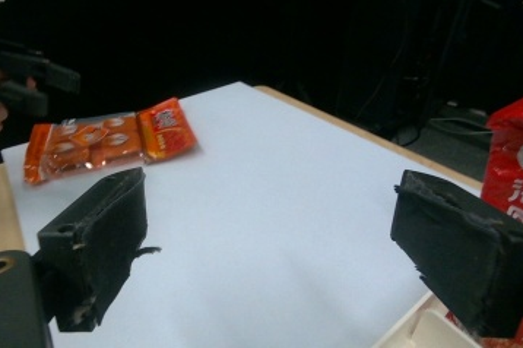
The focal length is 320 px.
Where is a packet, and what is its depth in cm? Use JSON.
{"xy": [75, 146], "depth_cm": 49.9}
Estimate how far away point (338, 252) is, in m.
0.340
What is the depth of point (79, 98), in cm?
113.1
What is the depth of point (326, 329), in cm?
27.3
